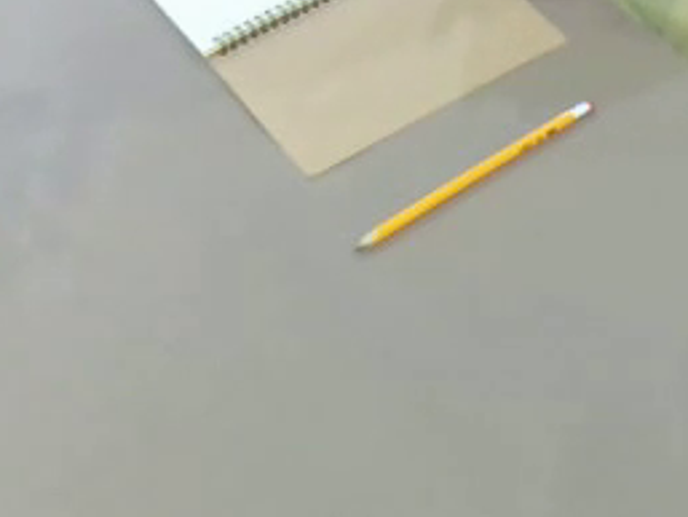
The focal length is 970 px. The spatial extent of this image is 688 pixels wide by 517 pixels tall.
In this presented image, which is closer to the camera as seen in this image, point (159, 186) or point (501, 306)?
point (501, 306)

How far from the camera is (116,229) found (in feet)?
1.950

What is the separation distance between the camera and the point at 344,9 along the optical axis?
2.250 ft

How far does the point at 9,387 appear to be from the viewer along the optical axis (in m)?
0.540

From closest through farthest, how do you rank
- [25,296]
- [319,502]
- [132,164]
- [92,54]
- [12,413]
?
[319,502]
[12,413]
[25,296]
[132,164]
[92,54]

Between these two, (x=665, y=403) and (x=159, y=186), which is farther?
(x=159, y=186)

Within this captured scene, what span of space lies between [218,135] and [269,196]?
0.066 meters

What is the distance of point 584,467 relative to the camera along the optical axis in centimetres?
47.2

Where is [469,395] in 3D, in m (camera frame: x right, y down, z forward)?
(0.065, 0.071, 0.503)

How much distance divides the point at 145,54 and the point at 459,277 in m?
0.295

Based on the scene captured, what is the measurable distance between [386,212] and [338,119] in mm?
84

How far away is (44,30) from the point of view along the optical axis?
28.25 inches

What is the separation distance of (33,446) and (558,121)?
367 mm

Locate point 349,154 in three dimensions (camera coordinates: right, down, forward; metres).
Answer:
(0.002, -0.065, 0.606)

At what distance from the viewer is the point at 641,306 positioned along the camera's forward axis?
20.54 inches

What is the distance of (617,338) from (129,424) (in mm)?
269

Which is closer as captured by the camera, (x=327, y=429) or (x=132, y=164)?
(x=327, y=429)

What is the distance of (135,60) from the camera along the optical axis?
68.2 cm

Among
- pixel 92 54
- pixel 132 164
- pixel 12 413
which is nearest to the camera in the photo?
pixel 12 413

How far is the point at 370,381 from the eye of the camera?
0.514 meters

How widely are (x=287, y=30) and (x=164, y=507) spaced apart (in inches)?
13.69

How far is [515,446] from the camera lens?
0.484 m

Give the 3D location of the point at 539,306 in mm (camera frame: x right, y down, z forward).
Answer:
(107, 26, 529)
